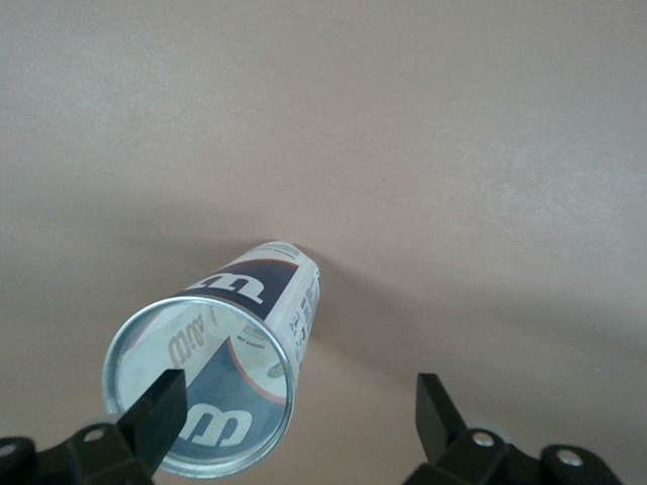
- L/R of the can at (250, 308) w.r.t. gripper: Left.
- fingers-to-can at (250, 308) vertical offset, gripper frame: Up: 1.5 inches.
